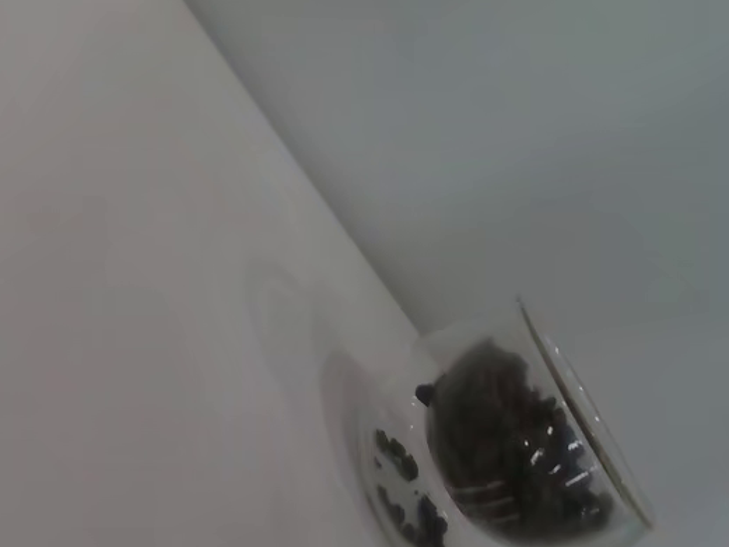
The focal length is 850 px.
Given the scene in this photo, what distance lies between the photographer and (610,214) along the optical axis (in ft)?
1.623

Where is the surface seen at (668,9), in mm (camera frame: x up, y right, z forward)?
(130, 149, 429)

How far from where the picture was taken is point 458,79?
0.449 metres

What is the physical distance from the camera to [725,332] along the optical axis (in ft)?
1.785

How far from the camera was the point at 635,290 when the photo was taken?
524 mm

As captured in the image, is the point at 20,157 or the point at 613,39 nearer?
the point at 20,157

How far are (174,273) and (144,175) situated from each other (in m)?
0.038

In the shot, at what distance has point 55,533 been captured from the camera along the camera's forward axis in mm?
142

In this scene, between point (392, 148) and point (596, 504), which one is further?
point (392, 148)

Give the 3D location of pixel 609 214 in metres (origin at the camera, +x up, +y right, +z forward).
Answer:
(0.034, 0.140, 0.495)

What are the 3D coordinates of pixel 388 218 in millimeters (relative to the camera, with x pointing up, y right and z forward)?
(32, 14, 495)

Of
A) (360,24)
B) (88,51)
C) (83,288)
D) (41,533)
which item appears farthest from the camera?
(360,24)

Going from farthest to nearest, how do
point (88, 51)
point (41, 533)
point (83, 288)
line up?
point (88, 51)
point (83, 288)
point (41, 533)

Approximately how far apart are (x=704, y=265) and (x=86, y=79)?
1.270 ft

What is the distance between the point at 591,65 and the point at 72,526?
14.71 inches

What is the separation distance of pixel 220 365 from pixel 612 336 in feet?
1.196

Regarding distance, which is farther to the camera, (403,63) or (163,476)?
(403,63)

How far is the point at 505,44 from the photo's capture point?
0.439 m

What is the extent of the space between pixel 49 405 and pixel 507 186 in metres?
0.360

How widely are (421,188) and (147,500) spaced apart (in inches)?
13.20

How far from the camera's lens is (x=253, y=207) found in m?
0.347

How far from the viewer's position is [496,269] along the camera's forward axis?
0.515m

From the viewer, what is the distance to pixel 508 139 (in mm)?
468
